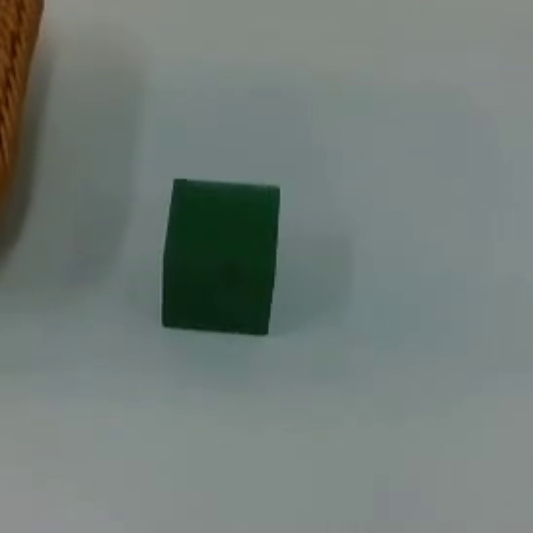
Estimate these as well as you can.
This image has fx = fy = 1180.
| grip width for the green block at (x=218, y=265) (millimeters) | 47 |
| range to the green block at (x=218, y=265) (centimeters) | 50 |
